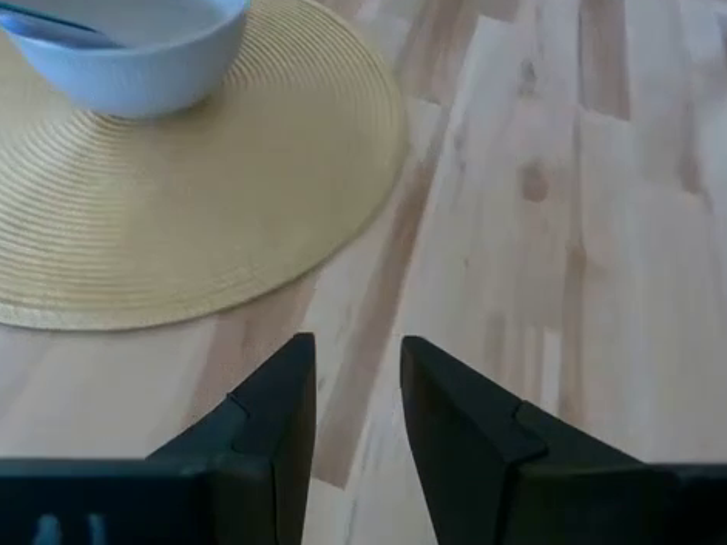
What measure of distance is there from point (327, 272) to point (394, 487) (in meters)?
0.115

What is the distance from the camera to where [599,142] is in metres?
0.370

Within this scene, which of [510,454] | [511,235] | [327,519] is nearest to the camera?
[510,454]

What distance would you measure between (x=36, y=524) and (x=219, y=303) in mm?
227

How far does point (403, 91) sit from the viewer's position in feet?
1.231

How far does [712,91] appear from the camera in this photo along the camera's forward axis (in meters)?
0.425

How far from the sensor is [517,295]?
28.5 centimetres

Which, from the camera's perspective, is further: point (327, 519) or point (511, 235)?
point (511, 235)

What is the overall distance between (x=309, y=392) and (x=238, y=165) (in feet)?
0.833

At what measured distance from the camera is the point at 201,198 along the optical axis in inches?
11.54

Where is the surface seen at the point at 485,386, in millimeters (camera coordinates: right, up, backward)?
(20, -19, -83)

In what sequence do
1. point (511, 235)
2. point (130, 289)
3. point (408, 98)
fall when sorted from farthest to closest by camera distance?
point (408, 98) → point (511, 235) → point (130, 289)

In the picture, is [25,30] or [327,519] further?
[25,30]

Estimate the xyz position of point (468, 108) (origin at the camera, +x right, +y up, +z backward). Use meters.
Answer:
(0.076, 0.120, -0.374)

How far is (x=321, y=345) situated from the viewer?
25.2cm

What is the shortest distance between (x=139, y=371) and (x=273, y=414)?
0.623ft

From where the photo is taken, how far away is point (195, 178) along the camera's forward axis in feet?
0.989

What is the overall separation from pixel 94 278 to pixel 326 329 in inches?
4.93

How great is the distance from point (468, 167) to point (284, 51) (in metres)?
0.172

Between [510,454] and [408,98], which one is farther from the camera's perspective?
[408,98]

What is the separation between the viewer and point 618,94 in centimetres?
40.6

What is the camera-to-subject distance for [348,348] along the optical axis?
25.3 centimetres

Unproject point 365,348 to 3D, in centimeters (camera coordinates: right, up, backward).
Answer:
(0.0, -3.8, -25.4)
